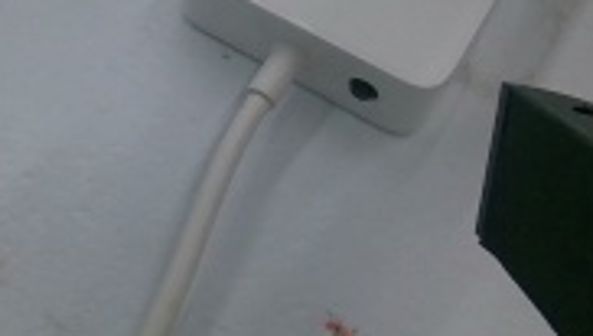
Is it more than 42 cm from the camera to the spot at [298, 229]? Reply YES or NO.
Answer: NO
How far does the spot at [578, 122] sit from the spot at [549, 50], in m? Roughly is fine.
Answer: 0.16 m
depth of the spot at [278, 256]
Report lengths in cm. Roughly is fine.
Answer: 20 cm
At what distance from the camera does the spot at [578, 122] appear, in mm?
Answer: 98 mm
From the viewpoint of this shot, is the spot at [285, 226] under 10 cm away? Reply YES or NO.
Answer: NO
